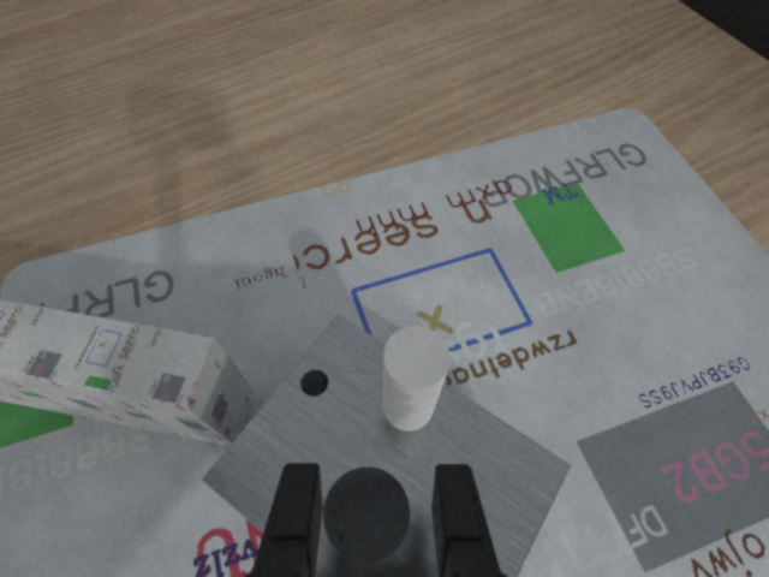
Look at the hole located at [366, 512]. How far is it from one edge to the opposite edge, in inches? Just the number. 1.3
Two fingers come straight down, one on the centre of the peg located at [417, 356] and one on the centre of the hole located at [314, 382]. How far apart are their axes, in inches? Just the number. 1.6
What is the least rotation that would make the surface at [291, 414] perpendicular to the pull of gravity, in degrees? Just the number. 0
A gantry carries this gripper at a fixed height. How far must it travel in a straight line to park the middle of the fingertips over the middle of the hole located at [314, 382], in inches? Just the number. 2.2
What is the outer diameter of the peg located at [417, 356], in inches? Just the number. 0.8
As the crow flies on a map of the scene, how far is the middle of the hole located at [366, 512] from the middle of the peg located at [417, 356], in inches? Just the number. 1.7
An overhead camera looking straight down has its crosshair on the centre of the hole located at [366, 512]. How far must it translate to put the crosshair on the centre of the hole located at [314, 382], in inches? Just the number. 2.2
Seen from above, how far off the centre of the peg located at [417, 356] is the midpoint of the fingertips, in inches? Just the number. 1.6
